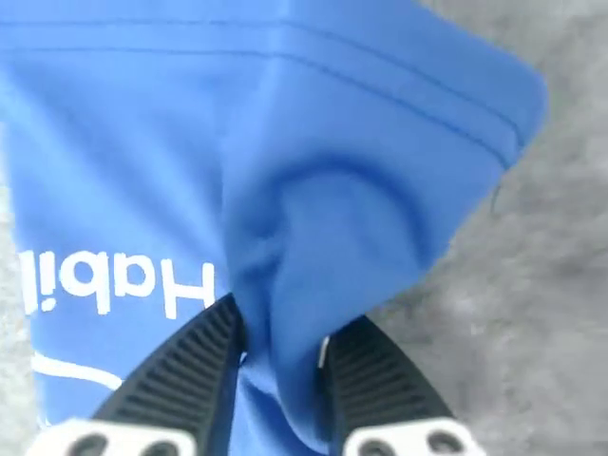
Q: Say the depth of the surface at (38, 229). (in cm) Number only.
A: 15.2
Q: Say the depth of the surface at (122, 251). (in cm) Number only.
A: 15.1
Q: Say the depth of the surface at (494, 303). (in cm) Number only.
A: 14.3
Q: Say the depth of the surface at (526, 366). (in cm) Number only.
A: 14.8
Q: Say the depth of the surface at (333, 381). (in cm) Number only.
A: 9.2
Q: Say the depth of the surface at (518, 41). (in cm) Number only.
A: 12.1
